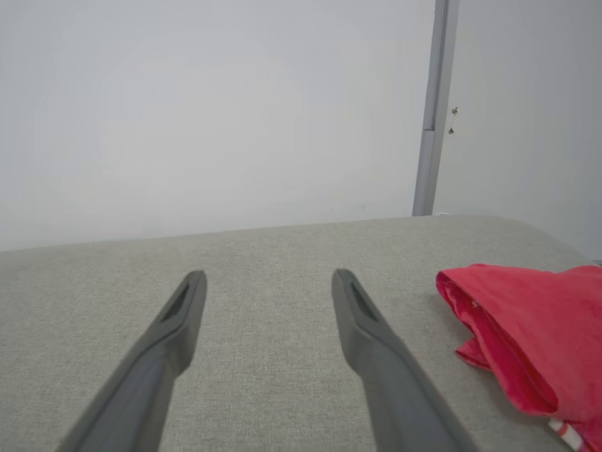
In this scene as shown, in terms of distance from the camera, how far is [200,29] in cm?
48.6

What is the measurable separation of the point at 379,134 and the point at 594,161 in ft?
1.565

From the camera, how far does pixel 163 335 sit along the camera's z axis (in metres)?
0.073

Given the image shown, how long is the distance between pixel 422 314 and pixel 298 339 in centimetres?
11.4

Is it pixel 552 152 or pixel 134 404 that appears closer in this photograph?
pixel 134 404

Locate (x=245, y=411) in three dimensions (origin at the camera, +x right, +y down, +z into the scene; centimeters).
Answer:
(-3.9, 13.0, 21.2)

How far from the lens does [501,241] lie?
41.3cm

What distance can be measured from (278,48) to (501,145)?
480mm

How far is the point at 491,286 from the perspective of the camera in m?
0.249

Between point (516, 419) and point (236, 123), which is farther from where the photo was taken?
point (236, 123)

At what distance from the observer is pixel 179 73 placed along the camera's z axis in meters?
0.513

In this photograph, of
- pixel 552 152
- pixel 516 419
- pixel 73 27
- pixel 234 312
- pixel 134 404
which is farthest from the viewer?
pixel 552 152

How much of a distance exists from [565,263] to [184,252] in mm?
444

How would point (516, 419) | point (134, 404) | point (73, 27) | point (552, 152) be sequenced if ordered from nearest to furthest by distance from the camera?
point (134, 404)
point (516, 419)
point (73, 27)
point (552, 152)

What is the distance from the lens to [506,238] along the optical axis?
1.390ft

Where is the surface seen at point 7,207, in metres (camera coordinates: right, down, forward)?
(-0.609, -0.038, 0.560)

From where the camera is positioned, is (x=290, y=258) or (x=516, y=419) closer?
(x=516, y=419)

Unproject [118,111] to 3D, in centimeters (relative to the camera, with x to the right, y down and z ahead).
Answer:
(-33.2, -20.9, 52.3)

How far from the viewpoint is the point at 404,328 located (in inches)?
10.81

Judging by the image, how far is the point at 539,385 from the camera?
19.9 cm

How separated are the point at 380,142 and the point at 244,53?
0.985 ft

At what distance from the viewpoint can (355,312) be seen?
3.48 inches

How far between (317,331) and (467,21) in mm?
583
